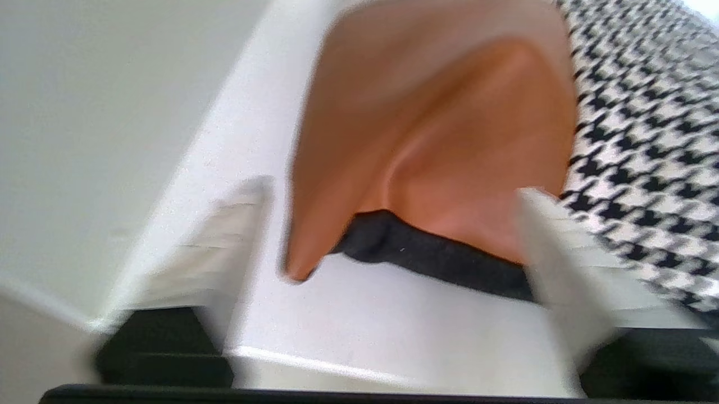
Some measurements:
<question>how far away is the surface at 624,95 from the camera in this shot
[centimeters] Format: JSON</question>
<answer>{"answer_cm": 24.7}</answer>
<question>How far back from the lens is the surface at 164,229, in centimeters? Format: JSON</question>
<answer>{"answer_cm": 28.9}</answer>
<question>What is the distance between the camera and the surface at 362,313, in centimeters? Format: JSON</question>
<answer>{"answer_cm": 27.9}</answer>
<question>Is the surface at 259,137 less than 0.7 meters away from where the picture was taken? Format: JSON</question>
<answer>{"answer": true}</answer>
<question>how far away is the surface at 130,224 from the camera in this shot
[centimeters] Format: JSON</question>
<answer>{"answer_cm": 25.0}</answer>
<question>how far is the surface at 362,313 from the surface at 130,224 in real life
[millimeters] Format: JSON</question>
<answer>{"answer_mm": 175}</answer>
